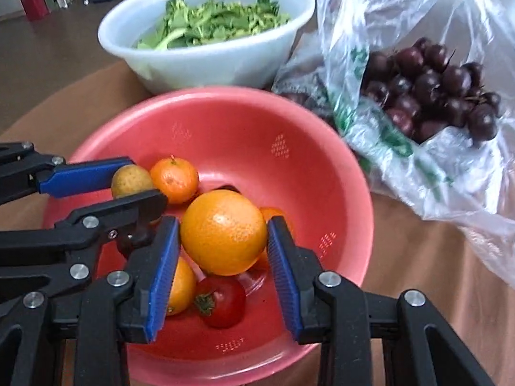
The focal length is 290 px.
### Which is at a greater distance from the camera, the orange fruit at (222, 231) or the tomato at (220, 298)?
The tomato is farther.

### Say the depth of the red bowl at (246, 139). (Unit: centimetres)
Its depth is about 21.8 cm.

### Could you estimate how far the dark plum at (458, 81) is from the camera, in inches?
Estimated at 7.1 in.

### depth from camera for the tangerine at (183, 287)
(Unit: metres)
Maybe 0.150 m.

